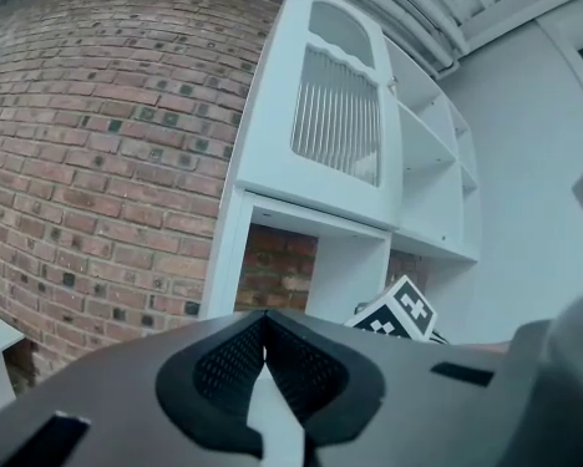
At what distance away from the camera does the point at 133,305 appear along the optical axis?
0.398 meters

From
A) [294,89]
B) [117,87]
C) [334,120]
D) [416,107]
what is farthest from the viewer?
[416,107]

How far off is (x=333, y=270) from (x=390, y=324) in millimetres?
295

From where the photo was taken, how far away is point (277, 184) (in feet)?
0.753

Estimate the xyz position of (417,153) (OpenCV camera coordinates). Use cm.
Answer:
(44.6, -26.6, 57.1)

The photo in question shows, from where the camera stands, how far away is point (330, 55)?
27.8cm

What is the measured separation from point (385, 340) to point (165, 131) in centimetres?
63.0

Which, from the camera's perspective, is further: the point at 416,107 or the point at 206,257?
the point at 416,107

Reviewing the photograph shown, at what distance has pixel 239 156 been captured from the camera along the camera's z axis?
8.79 inches

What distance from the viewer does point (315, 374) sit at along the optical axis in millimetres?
71

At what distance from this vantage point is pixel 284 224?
0.382 m

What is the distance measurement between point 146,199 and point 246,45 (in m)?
0.691

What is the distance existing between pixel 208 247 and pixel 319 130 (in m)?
0.406

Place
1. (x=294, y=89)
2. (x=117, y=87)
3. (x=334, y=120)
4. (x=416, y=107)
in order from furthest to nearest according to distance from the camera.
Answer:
1. (x=416, y=107)
2. (x=117, y=87)
3. (x=334, y=120)
4. (x=294, y=89)

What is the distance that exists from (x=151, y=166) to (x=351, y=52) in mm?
579

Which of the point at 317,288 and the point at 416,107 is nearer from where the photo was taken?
the point at 317,288

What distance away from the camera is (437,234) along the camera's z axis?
597mm

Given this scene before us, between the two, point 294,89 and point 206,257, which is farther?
point 206,257

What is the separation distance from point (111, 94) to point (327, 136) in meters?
0.668

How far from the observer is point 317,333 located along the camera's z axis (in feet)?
0.275

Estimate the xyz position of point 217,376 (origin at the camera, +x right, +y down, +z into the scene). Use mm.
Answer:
(-28, 59, 63)

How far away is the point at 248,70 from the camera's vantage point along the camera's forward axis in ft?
1.712

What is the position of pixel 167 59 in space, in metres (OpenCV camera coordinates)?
(-0.400, -0.591, 0.396)
